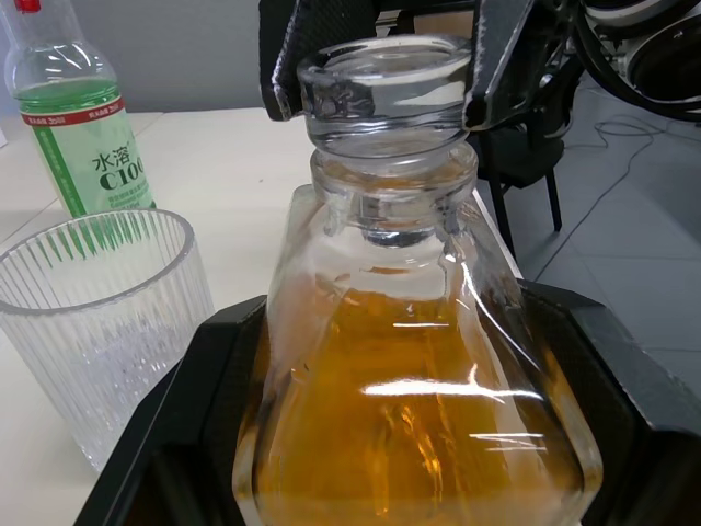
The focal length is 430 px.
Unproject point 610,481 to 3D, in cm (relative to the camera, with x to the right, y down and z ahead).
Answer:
(3.7, 3.2, 6.1)

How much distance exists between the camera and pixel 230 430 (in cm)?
6.3

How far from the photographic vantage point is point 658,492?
59mm

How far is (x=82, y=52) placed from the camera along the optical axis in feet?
0.891

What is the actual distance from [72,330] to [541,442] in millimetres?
130

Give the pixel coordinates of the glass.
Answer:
(105, 318)

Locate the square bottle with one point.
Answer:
(417, 362)

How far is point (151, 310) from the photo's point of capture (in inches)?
5.52

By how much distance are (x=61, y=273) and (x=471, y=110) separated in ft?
0.568

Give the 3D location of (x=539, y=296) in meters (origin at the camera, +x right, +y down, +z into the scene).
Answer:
(0.035, 0.007, 0.080)

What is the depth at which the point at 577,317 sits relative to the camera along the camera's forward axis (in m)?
0.070

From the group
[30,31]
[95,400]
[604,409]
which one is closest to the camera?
[604,409]

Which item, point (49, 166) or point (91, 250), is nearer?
point (91, 250)

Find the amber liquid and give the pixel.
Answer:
(422, 427)

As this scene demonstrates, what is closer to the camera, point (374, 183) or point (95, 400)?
point (374, 183)

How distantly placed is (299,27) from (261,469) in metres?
0.072

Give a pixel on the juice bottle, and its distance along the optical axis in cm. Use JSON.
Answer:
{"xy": [81, 114], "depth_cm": 27.1}

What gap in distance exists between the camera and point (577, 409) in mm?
65

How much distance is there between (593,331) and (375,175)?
0.043 metres

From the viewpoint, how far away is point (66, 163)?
0.911ft

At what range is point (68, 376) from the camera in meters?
0.139
